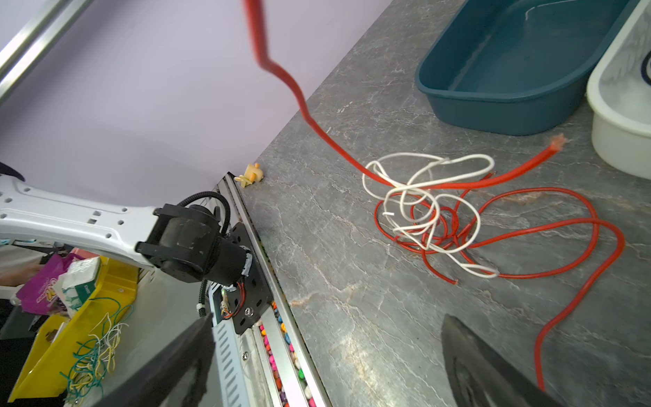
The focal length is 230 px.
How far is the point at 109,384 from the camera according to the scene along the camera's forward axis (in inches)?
18.55

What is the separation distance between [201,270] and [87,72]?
0.43 m

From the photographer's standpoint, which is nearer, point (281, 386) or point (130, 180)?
point (281, 386)

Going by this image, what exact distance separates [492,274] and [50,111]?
28.84 inches

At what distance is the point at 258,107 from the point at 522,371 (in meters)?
0.63

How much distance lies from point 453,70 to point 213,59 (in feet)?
1.58

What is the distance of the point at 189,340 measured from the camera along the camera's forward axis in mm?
80

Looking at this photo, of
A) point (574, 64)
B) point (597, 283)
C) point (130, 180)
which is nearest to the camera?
point (597, 283)

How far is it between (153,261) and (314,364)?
0.23m

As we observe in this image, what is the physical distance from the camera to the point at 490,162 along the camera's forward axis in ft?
0.82

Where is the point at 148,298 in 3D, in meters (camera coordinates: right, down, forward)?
(-0.415, 0.208, 0.558)

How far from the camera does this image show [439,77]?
0.31 m

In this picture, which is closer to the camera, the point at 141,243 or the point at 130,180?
the point at 141,243

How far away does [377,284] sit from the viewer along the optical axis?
26.5 centimetres

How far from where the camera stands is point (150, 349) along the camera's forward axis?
0.45 meters

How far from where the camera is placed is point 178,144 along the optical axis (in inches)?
21.93

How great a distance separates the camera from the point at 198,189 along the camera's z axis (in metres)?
0.63

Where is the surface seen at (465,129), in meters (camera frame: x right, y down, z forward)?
(0.176, -0.088, 0.291)

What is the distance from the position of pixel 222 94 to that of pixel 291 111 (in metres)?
0.17

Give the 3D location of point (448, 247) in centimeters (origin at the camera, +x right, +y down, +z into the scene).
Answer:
(12.6, 4.2, 24.0)

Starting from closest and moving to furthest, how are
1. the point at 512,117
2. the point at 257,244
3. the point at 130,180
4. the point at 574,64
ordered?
the point at 512,117 < the point at 574,64 < the point at 257,244 < the point at 130,180

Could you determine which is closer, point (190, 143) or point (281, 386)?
point (281, 386)

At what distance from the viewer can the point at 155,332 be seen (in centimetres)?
47.4
